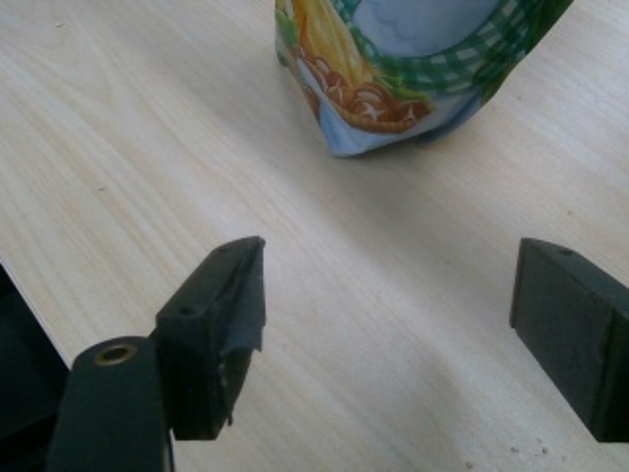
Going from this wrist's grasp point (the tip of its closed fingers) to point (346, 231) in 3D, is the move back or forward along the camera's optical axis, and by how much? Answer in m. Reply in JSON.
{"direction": "forward", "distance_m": 0.045}

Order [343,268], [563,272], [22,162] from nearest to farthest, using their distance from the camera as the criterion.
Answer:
[563,272], [343,268], [22,162]

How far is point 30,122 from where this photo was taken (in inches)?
7.21

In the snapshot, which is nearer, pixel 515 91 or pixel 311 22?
pixel 311 22

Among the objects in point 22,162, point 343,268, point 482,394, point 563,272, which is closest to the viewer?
point 563,272

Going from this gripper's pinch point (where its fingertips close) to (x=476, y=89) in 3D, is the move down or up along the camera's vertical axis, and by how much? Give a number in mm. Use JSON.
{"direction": "up", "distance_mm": 56}

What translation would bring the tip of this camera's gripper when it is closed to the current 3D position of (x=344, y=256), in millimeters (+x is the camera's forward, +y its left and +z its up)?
(40, 7, 1)

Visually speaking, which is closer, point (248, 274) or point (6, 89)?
point (248, 274)

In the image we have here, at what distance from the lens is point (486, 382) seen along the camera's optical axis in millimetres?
129

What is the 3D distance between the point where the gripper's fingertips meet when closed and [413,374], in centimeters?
4.2

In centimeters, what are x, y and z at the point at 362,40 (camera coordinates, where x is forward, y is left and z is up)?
(12.9, -1.5, 6.0)

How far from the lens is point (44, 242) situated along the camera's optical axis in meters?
0.15

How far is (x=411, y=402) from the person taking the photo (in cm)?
12.6

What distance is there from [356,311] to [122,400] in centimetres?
9.1

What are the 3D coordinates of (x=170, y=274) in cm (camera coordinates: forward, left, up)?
(14.8, 4.8, -1.3)

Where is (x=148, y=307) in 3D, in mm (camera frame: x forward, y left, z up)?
(142, 53, -23)

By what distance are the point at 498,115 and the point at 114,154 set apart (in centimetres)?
16.3

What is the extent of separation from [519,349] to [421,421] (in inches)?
1.62

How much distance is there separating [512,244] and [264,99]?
0.392 feet

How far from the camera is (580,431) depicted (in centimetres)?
12.2

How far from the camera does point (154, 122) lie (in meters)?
0.18

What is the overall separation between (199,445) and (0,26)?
0.715 ft

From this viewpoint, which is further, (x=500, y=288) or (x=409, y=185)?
(x=409, y=185)

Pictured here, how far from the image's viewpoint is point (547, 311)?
0.08 meters

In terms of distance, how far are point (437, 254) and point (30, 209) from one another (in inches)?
5.84

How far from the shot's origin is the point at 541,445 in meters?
0.12

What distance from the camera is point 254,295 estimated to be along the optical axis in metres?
0.09
